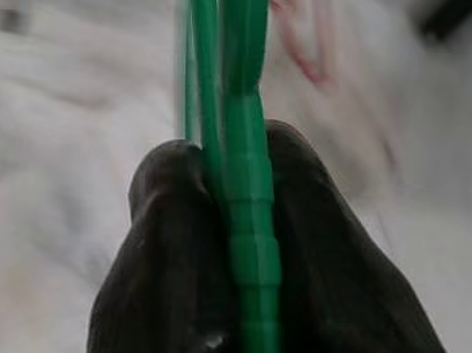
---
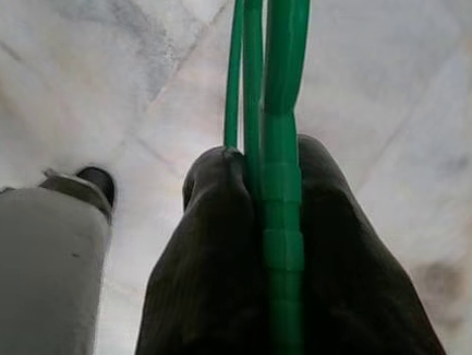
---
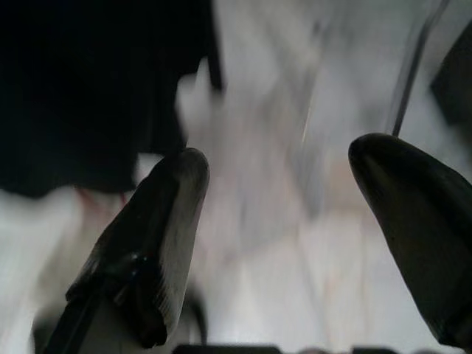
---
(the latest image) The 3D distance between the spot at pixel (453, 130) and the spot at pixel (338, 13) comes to 44 cm.
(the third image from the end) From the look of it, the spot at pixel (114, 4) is 88 cm from the camera.
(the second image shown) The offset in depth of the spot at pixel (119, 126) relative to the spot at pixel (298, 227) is 54 cm.
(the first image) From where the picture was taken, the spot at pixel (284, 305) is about 6 cm away.
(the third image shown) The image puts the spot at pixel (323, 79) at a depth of 78 cm.
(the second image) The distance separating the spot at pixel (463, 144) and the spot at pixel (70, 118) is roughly 61 cm.
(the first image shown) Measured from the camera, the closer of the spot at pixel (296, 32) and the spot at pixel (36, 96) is the spot at pixel (36, 96).
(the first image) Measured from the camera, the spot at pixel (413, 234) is 87 cm away.
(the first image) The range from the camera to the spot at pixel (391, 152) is 91 cm.
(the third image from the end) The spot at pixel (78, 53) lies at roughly 83 cm from the camera.
